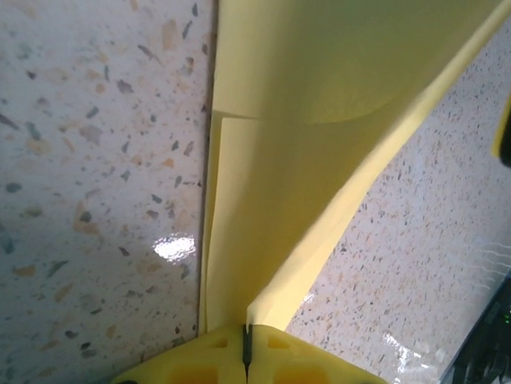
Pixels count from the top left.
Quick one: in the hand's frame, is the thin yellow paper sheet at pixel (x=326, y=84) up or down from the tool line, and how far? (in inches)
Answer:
2.4in up.
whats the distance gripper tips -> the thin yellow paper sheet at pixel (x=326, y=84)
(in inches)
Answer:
Roughly 2.9in.
